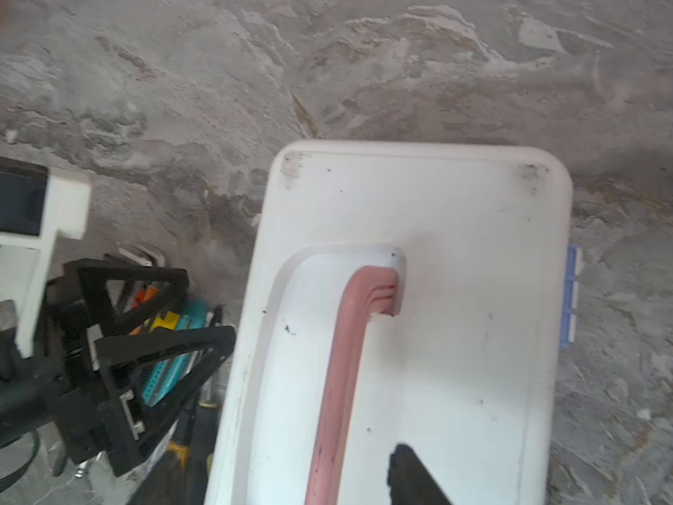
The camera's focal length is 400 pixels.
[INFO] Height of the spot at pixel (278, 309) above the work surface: 13 cm
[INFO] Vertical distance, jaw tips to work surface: 22 cm
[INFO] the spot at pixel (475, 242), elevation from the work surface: 13 cm
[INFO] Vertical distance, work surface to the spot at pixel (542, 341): 13 cm
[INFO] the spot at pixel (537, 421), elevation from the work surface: 13 cm
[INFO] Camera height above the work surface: 31 cm
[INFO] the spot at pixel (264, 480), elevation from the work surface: 13 cm
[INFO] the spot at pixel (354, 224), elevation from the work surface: 13 cm
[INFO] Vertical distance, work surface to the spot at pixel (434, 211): 13 cm
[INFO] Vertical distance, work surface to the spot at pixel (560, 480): 0 cm
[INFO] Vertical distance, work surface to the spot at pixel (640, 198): 0 cm
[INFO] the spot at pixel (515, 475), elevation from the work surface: 13 cm
